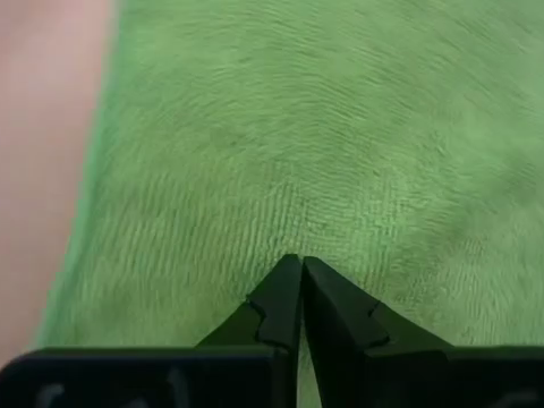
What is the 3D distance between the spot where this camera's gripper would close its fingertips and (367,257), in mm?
21

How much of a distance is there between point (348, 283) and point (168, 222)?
50 millimetres

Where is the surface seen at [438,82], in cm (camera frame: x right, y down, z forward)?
(5.3, -3.9, 11.7)

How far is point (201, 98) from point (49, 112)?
0.038m

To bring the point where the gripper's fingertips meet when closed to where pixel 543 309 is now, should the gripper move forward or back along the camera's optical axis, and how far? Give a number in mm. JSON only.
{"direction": "forward", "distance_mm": 20}

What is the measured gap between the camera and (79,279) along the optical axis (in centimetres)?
9.3

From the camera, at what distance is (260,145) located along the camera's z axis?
0.341ft

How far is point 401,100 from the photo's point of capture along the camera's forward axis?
114 millimetres

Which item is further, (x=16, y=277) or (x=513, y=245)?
(x=513, y=245)

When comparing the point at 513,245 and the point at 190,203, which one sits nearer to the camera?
the point at 190,203

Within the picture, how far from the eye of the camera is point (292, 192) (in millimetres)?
106

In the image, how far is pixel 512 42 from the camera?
124mm

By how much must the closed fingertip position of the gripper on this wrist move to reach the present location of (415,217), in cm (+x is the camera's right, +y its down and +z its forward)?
(3.6, -1.6, 0.4)

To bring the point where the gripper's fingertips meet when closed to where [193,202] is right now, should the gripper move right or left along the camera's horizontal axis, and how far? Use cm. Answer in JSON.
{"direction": "left", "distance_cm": 3.0}

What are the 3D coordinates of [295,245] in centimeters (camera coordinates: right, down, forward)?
(0.7, 1.2, 10.8)

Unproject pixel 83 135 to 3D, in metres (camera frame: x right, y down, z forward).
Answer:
(-0.048, -0.017, 0.092)

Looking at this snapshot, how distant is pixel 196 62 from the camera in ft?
0.324

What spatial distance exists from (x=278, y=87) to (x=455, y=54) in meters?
0.061

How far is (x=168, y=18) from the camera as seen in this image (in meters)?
0.097

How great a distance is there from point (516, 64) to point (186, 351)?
142 mm

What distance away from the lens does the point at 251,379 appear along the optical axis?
1.38 inches

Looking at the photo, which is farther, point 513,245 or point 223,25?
point 513,245

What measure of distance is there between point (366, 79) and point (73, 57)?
3.19 inches

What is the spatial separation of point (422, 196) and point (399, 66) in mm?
41

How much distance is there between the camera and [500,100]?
0.123m
